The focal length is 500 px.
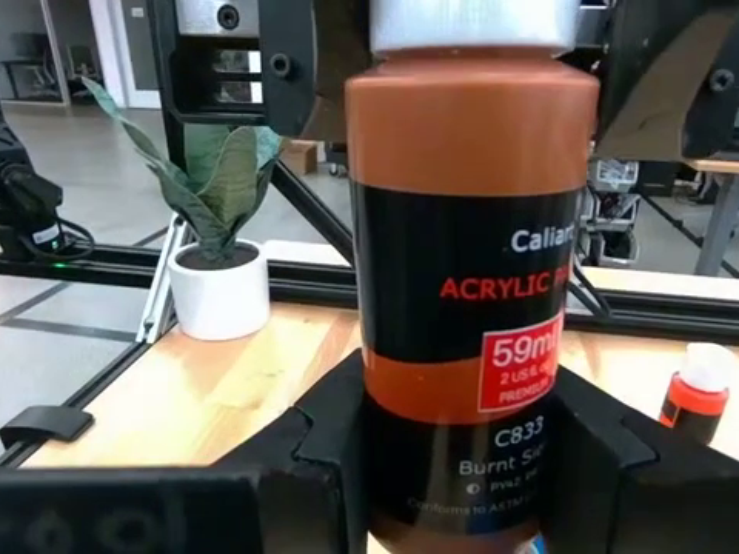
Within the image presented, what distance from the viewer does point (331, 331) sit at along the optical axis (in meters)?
0.52

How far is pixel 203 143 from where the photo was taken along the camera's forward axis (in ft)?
1.46

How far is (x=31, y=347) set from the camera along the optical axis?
2010 millimetres

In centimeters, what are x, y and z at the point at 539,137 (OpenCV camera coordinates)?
(2.1, -1.7, 6.1)

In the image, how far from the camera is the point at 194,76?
148 mm

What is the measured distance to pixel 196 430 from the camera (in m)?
0.38

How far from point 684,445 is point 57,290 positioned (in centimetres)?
289.7

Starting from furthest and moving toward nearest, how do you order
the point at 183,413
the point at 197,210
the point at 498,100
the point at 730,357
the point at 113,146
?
the point at 113,146
the point at 197,210
the point at 183,413
the point at 730,357
the point at 498,100

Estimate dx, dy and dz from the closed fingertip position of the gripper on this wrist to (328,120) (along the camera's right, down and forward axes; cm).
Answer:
(-2.4, -5.4, 0.5)

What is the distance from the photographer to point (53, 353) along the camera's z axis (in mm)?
1975

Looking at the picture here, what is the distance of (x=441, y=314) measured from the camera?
0.07 m

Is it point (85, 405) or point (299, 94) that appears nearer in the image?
point (299, 94)

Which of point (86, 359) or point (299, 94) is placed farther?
point (86, 359)

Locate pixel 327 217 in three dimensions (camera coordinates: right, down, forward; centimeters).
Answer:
(-4.4, -6.2, 52.4)

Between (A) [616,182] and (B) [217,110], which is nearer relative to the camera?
(B) [217,110]

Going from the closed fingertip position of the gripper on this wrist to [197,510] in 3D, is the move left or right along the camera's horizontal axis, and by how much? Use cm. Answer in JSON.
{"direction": "left", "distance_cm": 2.8}

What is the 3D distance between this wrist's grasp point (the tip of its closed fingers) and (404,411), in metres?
0.04

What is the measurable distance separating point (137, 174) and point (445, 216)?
4.75m

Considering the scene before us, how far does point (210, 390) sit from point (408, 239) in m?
0.40

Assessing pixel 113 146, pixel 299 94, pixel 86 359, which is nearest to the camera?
pixel 299 94

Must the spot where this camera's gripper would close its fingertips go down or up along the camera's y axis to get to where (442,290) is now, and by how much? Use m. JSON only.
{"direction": "up", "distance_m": 0.017}

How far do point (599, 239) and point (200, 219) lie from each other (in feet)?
6.44

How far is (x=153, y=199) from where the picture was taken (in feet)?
12.20

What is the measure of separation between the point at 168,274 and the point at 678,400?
1.479 feet

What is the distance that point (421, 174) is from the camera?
0.06 metres

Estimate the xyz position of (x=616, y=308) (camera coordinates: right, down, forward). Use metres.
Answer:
(0.273, 0.035, 0.536)
